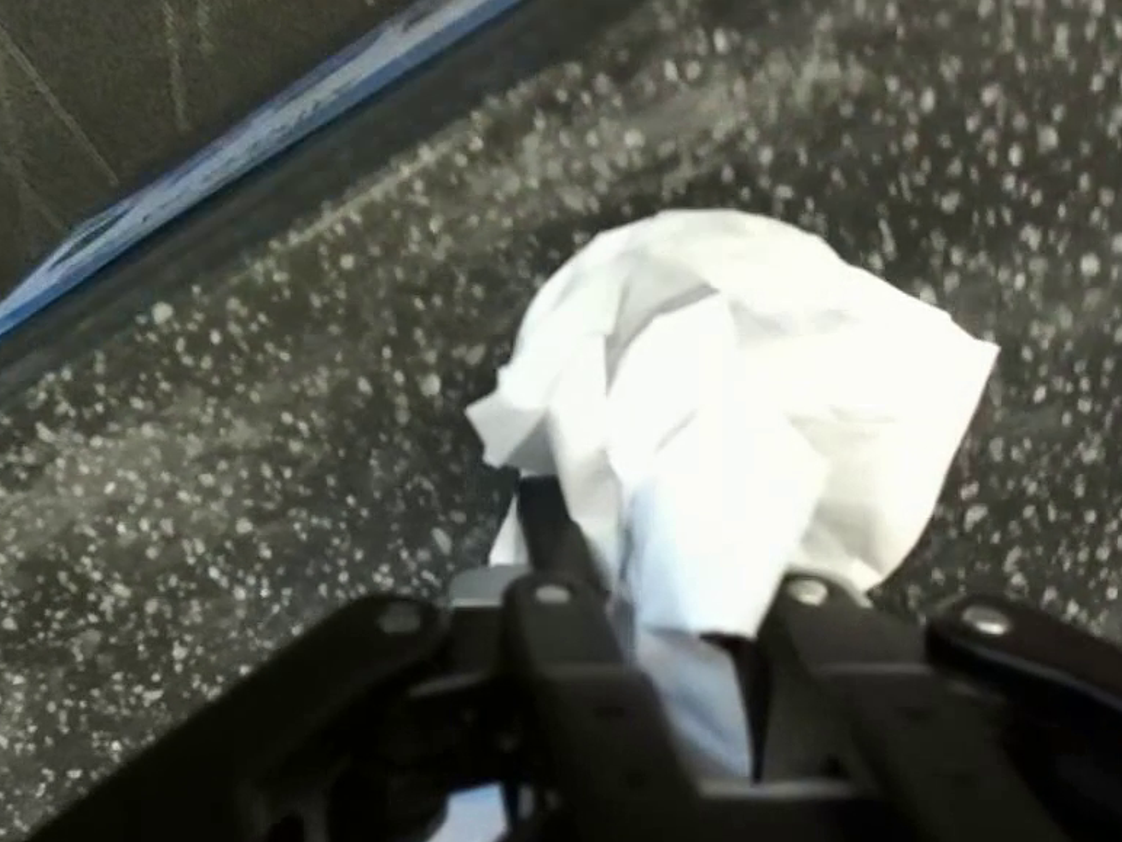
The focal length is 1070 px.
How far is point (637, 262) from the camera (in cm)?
14.8
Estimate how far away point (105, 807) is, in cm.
8.8
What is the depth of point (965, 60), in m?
0.140
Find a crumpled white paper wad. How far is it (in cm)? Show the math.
Location: (771, 365)
Edge pixels: (525, 313), (883, 581)
Apparent size = sqrt((883 - 525)^2 + (581 - 313)^2) = 447 px
Actual size ≈ 6.1 cm
Depth = focal length * actual size / apparent size = 1070 * 6.1 / 447 = 14.6 cm
